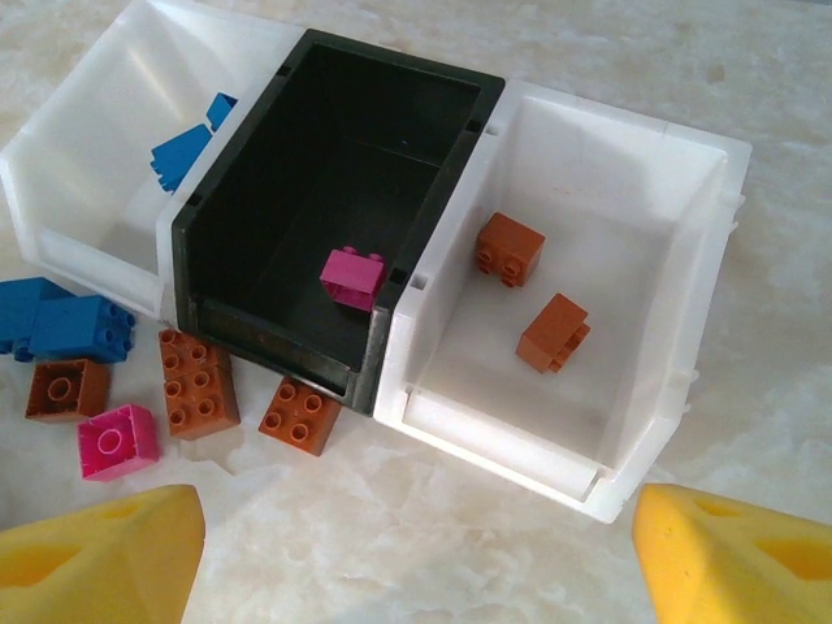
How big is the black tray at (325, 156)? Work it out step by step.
Real size ~ 18.3 cm
Edge pixels: (254, 362), (381, 49)
Size in pixels = sqrt((381 - 254)**2 + (362 - 49)**2) = 338 px
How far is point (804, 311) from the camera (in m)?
0.283
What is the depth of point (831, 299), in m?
0.283
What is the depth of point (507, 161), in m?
0.281
